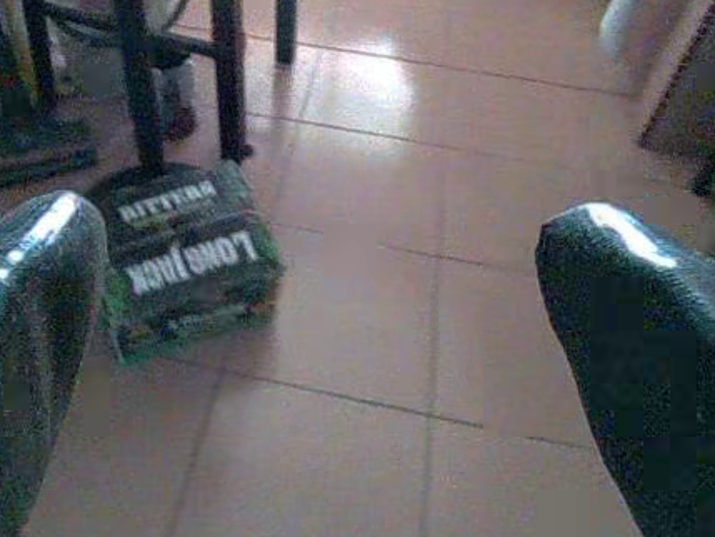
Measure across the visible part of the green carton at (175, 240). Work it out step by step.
Real size ≈ 21.8 cm
Endpoints: (156, 178), (206, 336)
Size in pixels = sqrt((206 - 156)^2 + (336 - 178)^2) = 166 px
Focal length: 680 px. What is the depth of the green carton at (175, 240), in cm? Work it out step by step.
Distance from the camera = focal length * real size / size in pixels = 680 * 21.8 / 166 = 89.3 cm
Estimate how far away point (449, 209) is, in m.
1.10
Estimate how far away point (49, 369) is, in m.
0.08
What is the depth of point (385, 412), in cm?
85.3
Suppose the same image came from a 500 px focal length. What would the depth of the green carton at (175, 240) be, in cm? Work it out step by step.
Distance from the camera = focal length * real size / size in pixels = 500 * 21.8 / 166 = 65.7 cm
